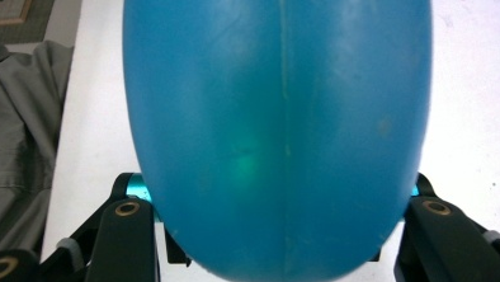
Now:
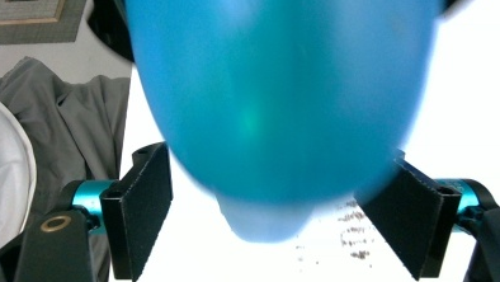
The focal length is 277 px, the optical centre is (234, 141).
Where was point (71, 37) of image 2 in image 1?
[39, 37]
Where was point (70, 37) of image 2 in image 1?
[38, 37]
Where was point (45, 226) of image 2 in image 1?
on the gripper
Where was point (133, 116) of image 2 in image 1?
[77, 71]
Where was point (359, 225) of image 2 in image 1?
hidden
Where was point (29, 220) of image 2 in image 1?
out of view
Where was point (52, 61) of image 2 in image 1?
hidden
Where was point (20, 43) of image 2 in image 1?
out of view
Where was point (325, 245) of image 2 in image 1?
hidden
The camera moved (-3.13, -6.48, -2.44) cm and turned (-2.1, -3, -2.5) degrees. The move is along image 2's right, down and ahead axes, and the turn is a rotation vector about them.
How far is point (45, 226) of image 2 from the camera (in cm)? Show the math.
Same point in image 1: it moves with the camera, so can't triangulate
Estimated depth: about 5.8 cm
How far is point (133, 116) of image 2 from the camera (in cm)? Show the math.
Same point in image 1: (77, 71)
Lens distortion: small
Corrected for the turn = (77, 71) rotated by (2.1, 3, 2.5) degrees = (97, 56)
Shift in y = 56 - 116 = -60 px
Pixels from centre = 56 - 141 = -85 px
Depth = (focal length * move down - pixels from centre * move ahead) / shift = (277 * (-6.48) - (-85) * (-2.44)) / (-60) = (-1794.96 - 207.4) / (-60) = -2002.36 / (-60) = 33.4 cm
